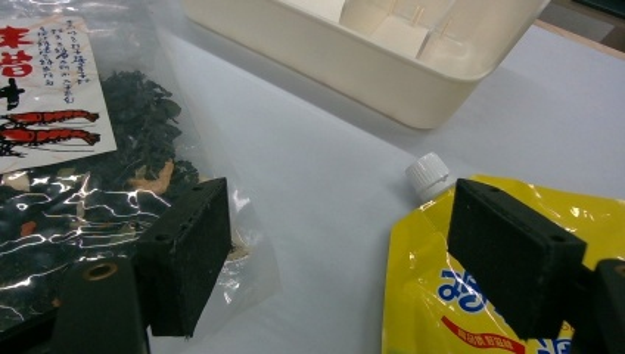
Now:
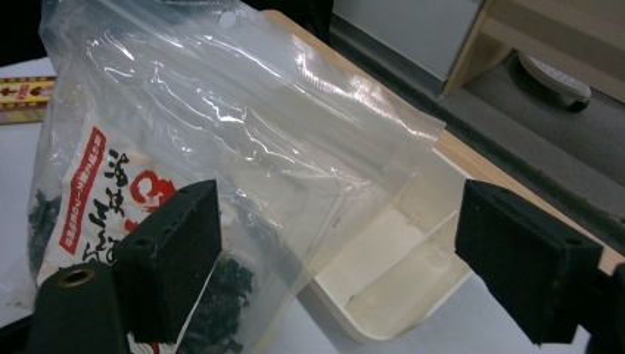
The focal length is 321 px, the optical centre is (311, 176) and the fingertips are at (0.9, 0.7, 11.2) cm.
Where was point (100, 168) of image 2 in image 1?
out of view
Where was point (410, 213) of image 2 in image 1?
[412, 8]
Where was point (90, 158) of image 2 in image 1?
out of view
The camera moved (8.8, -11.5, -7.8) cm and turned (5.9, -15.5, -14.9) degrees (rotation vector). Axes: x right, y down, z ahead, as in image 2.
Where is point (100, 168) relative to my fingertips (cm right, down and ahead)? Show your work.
Match in image 1: out of view, so can't triangulate
Depth ≈ 16.5 cm
Right of the camera = (x − centre x) × depth ÷ focal length = (100 − 311) × 16.5 ÷ 321 = -10.8 cm
Down from the camera = (y − centre y) × depth ÷ focal length = (168 − 176) × 16.5 ÷ 321 = -0.4 cm
From the fingertips = (right, down, depth) − fingertips = (-10.8, -0.4, 16.5) − (0.9, 0.7, 11.2) = (-11.7, -1.1, 5.3) cm
Would the fingertips close on that exact spot? no
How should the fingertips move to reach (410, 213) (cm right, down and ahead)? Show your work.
Match in image 1: (412, 8)
Lens distortion: small
Without the rotation = (412, 8) rotated by (-5.9, 15.5, 14.9) degrees = (553, 72)
Shift in x = 553 − 410 = 143 px
Pixels from centre = 553 − 311 = 242 px
Depth = (focal length × move right − pixels from centre × move ahead) ÷ shift = (321 × 8.8 − 242 × (-7.8)) ÷ 143 = (2824.8 − (-1887.6)) ÷ 143 = 4712.4 ÷ 143 = 33.0 cm
Right of the camera = (x − centre x) × depth ÷ focal length = (410 − 311) × 33.0 ÷ 321 = 10.2 cm
Down from the camera = (y − centre y) × depth ÷ focal length = (213 − 176) × 33.0 ÷ 321 = 3.8 cm
From the fingertips = (right, down, depth) − fingertips = (10.2, 3.8, 33.0) − (0.9, 0.7, 11.2) = (9.3, 3.1, 21.8) cm
Would the fingertips close on that exact spot? no
